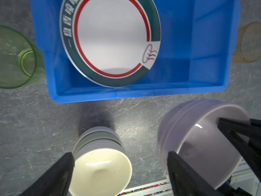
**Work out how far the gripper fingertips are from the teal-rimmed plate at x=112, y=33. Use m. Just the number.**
0.223

